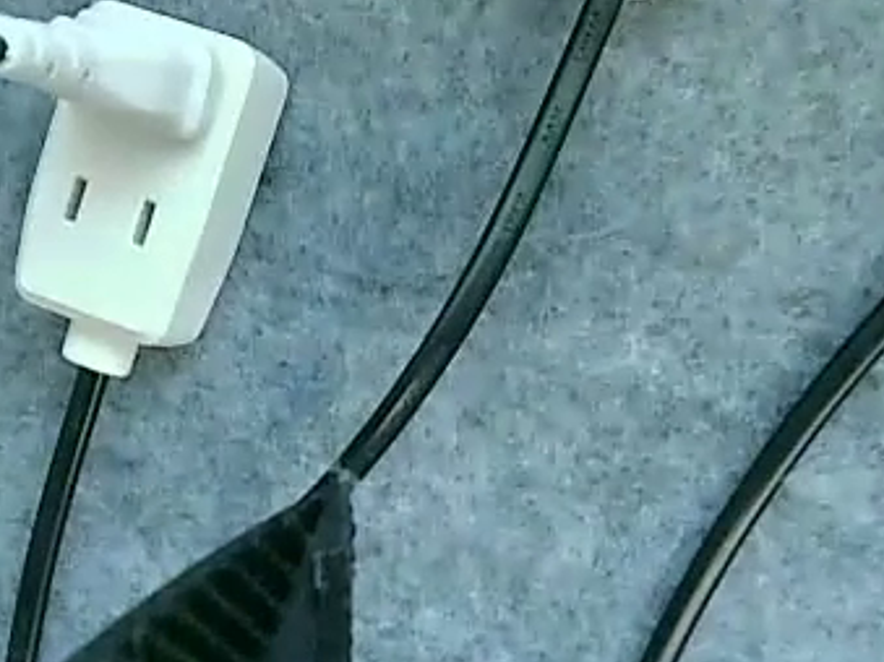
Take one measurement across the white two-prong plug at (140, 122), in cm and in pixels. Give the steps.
Actual size ~ 5.1 cm
Endpoints: (119, 4), (181, 342)
Size in pixels = sqrt((181 - 119)**2 + (342 - 4)**2) = 344 px
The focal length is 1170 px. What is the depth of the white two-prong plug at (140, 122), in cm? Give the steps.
Depth = focal length * actual size / size in pixels = 1170 * 5.1 / 344 = 17.3 cm
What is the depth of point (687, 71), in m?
0.18
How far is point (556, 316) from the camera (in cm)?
18.5
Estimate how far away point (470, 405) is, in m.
0.19
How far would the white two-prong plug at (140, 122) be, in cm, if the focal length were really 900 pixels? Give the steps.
Depth = focal length * actual size / size in pixels = 900 * 5.1 / 344 = 13.3 cm
